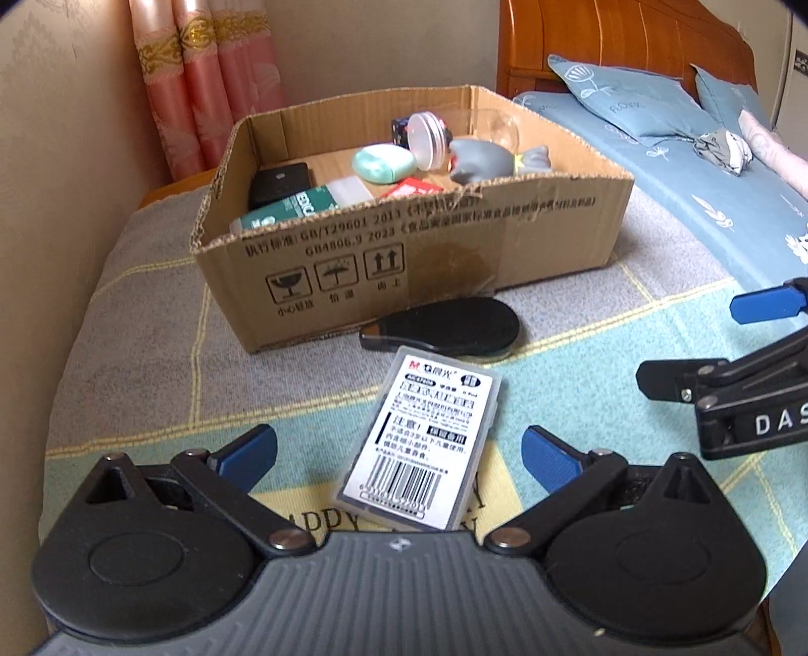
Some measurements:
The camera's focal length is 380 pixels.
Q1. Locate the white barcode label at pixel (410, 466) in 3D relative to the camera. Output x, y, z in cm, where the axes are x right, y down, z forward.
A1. [0.5, 5.4, 15.4]

